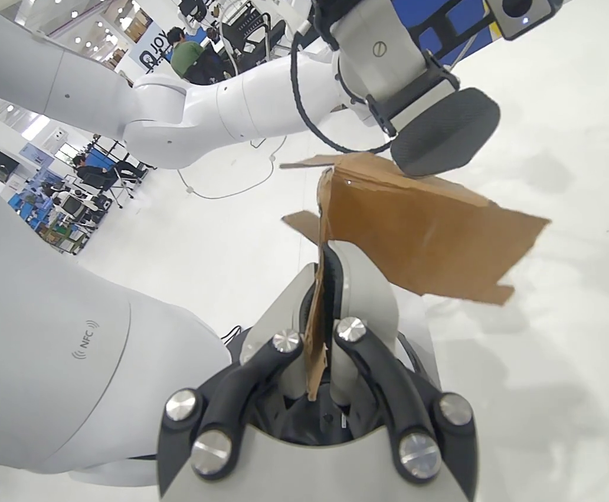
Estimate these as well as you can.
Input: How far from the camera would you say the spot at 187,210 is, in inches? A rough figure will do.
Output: 112 in
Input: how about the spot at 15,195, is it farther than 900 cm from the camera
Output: No
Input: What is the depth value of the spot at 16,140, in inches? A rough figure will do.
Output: 161 in
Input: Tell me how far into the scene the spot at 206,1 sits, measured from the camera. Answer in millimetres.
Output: 3507 mm
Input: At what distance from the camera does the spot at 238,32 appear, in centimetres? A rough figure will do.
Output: 307 cm
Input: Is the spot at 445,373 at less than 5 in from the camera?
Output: No
